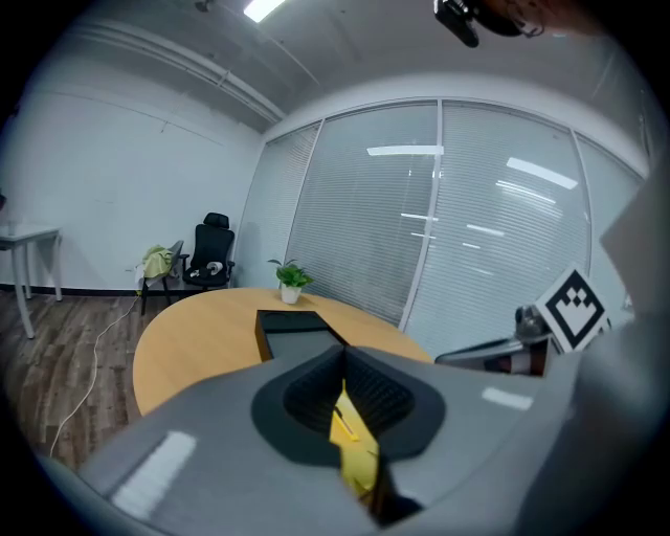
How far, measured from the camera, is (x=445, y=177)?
766mm

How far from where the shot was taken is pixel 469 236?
703mm

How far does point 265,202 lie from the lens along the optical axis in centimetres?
161.5

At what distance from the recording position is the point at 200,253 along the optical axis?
1588mm

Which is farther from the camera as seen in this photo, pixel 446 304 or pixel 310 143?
pixel 310 143

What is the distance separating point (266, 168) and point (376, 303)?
1993mm

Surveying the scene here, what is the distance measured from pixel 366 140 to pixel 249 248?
1.626m

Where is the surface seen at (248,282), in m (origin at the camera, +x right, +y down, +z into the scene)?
(-1.034, 0.178, 1.689)

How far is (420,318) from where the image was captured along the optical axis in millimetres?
817

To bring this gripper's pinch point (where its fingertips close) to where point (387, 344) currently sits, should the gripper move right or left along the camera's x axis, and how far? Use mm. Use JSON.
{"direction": "right", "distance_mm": 192}

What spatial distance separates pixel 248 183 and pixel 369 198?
6.334 ft

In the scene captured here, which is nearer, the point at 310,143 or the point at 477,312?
the point at 477,312

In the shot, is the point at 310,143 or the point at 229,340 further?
the point at 310,143

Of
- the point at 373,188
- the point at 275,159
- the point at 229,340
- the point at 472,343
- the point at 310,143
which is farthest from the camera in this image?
the point at 275,159

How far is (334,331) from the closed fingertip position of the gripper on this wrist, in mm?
358

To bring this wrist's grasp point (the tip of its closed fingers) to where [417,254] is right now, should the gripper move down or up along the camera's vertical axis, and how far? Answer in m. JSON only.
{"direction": "up", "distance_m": 0.122}

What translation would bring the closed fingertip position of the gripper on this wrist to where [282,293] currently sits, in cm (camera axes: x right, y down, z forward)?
(-28.4, 8.0, 64.6)

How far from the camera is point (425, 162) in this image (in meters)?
0.821

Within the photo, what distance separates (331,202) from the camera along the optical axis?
1163mm

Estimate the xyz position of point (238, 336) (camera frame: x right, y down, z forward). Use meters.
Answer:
(-0.288, 0.202, 0.391)

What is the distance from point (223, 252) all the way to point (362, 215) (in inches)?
70.56

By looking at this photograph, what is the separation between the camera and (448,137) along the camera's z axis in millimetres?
733

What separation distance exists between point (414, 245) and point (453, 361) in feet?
2.693

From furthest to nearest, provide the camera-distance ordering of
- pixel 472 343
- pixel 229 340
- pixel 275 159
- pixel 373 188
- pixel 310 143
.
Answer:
pixel 275 159 > pixel 310 143 > pixel 373 188 > pixel 472 343 > pixel 229 340

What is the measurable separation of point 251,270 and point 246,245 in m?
0.345

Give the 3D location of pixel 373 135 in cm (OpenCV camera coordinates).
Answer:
(27.9, -103.0, 101.0)

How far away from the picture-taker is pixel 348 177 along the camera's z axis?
43.41 inches
